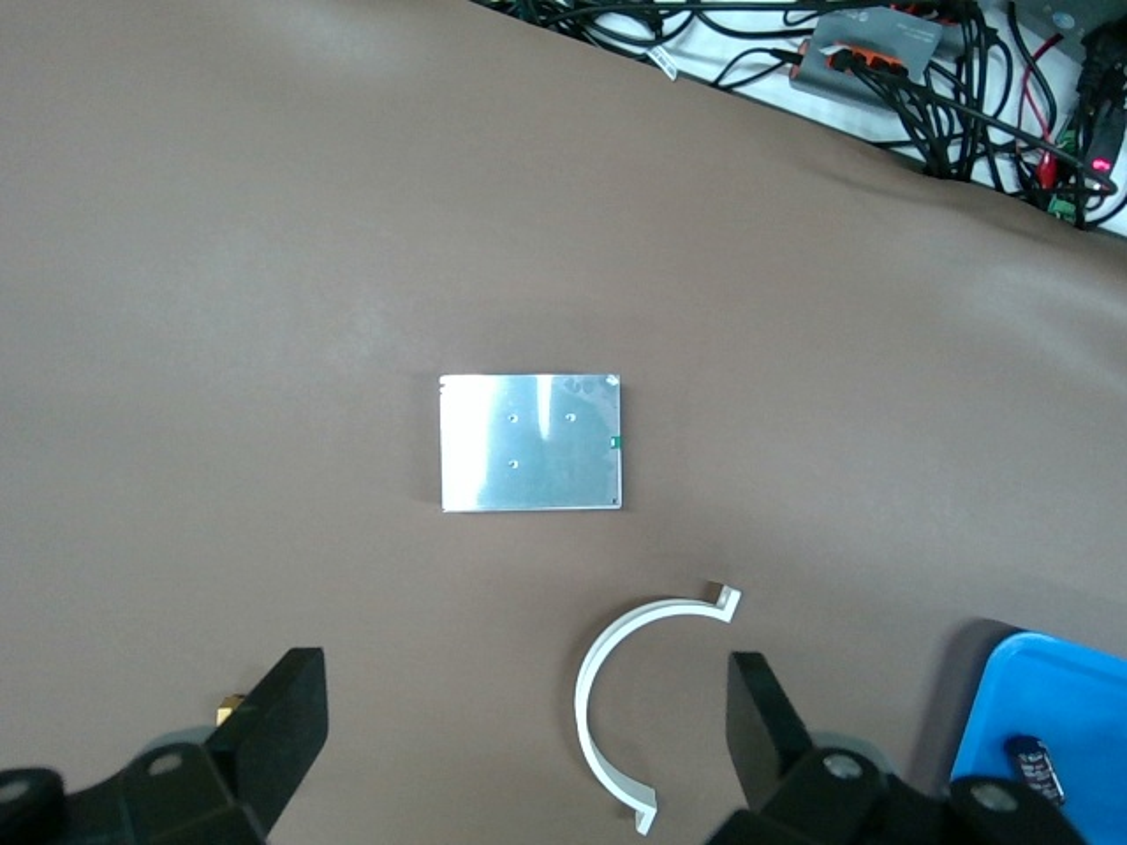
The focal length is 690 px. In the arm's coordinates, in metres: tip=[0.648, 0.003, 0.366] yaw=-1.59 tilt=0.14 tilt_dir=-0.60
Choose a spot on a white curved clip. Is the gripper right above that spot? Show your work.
White curved clip: at (640, 796)
Where the gripper would land: (520, 525)
Error right in the picture ≈ 0.088 m
Error up in the picture ≈ -0.208 m
Picture right, in the arm's axes = (cos(yaw), sin(yaw)) = (cos(-1.59), sin(-1.59)) = (-0.019, -1.000)
Picture up, in the arm's axes = (-sin(yaw), cos(yaw)) = (1.000, -0.019)
Move = error right × picture right + error up × picture up = 0.088 × (-0.019, -1.000) + (-0.208) × (1.000, -0.019) = (-0.210, -0.084) m
New position = tip + move = (0.648, 0.003) + (-0.210, -0.084) = (0.438, -0.081) m
Distance to move = √((-0.210)² + (-0.084)²) = 0.226 m
Lined up (within 0.02 m)? 0.226 ≥ 0.02, so no
